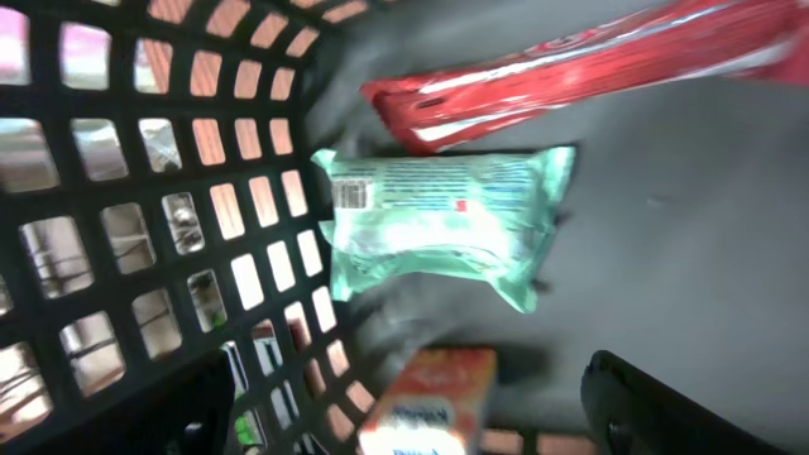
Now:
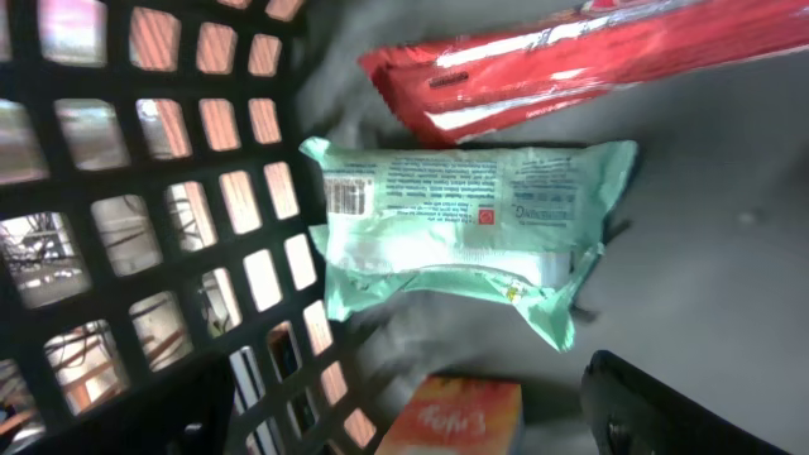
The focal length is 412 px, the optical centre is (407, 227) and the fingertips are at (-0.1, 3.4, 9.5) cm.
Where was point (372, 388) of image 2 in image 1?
[369, 364]
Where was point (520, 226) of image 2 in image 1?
[487, 212]
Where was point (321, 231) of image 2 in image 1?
[328, 225]
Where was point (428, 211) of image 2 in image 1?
[416, 203]
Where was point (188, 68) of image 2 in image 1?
[227, 95]
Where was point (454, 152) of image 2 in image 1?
[435, 158]
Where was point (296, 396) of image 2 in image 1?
[306, 366]
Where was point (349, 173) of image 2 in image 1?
[353, 176]
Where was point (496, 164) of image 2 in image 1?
[467, 166]
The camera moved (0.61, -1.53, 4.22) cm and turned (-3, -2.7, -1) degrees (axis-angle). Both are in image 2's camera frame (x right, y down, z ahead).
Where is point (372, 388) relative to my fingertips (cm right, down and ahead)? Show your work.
Match in image 1: (369, 364)
Lens distortion: small
With the camera's turn undone = (369, 364) rotated by (3, 2.7, 1) degrees = (387, 340)
Shift in y = 340 − 388 = -48 px
Pixels from centre = 340 − 227 = 113 px
Depth = (focal length × move down − pixels from centre × move ahead) / shift = (412 × (-1.53) − 113 × 4.22) / (-48) = (-630.36 − 476.86) / (-48) = -1107.22 / (-48) = 23.1 cm
Right of the camera = (x − centre x) × depth / focal length = (372 − 407) × 23.1 / 412 = -2.0 cm
Down from the camera = (y − centre y) × depth / focal length = (388 − 227) × 23.1 / 412 = 9.0 cm
From the fingertips = (right, down, depth) − fingertips = (-2.0, 9.0, 23.1) − (-0.1, 3.4, 9.5) = (-1.9, 5.6, 13.6) cm
Would closing now pinch that exact spot? no
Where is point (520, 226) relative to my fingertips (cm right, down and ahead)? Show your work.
Match in image 1: (487, 212)
Lens distortion: small
With the camera's turn undone = (487, 212) rotated by (3, 2.7, 1) degrees = (508, 192)
Shift in y = 192 − 226 = -34 px
Pixels from centre = 192 − 227 = -35 px
Depth = (focal length × move down − pixels from centre × move ahead) / shift = (412 × (-1.53) − (-35) × 4.22) / (-34) = (-630.36 − (-147.7)) / (-34) = -482.66 / (-34) = 14.2 cm
Right of the camera = (x − centre x) × depth / focal length = (520 − 407) × 14.2 / 412 = 3.9 cm
Down from the camera = (y − centre y) × depth / focal length = (226 − 227) × 14.2 / 412 = 0.0 cm
From the fingertips = (right, down, depth) − fingertips = (3.9, 0.0, 14.2) − (-0.1, 3.4, 9.5) = (4.0, -3.4, 4.7) cm
Would closing now pinch that exact spot? no
